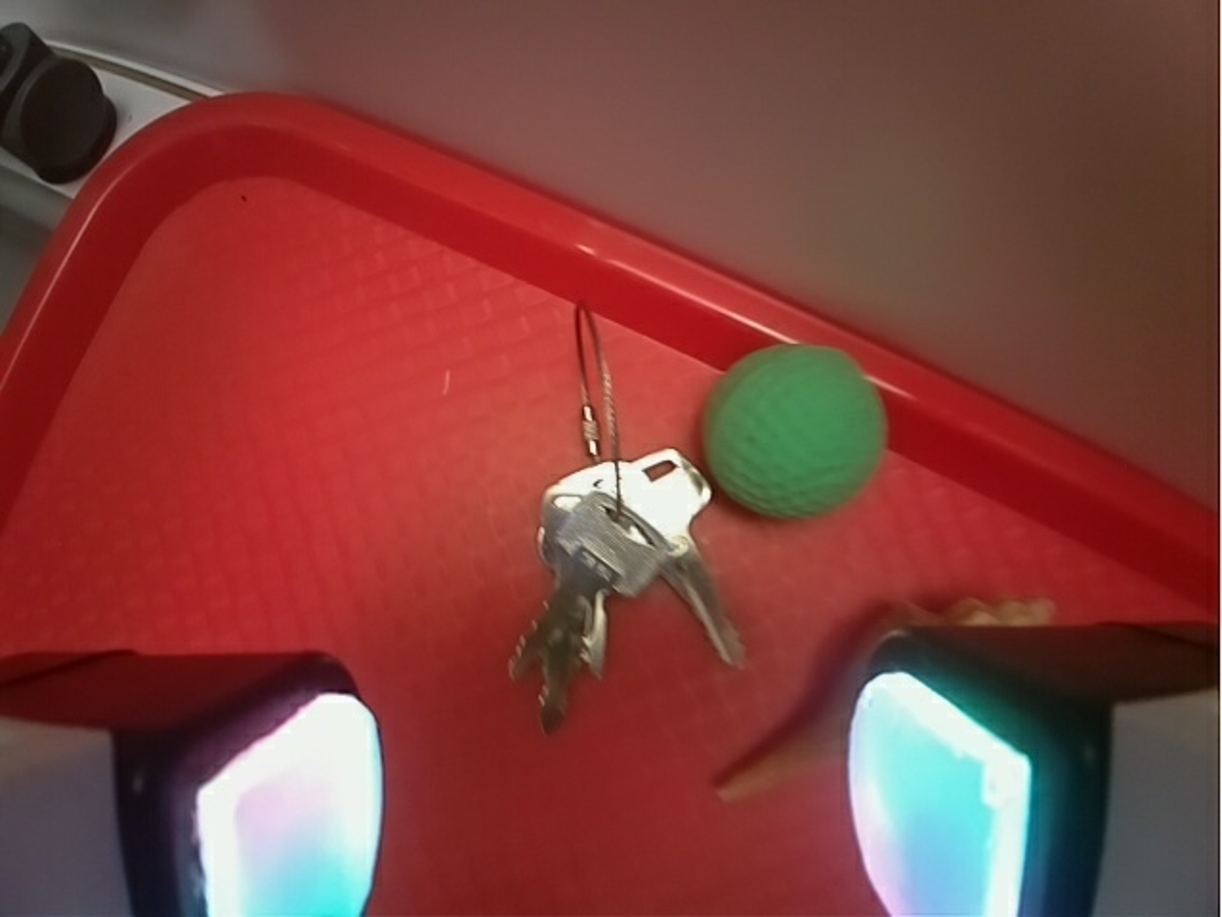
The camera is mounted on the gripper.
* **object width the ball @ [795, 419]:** 41 millimeters
